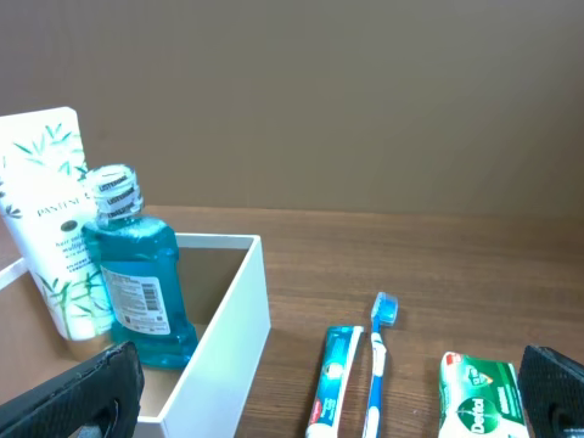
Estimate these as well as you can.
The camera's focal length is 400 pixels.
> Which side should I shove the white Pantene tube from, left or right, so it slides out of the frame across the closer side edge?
right
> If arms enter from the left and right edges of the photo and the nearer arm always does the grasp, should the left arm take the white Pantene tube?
yes
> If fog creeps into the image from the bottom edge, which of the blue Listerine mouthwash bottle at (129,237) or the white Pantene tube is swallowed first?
the blue Listerine mouthwash bottle
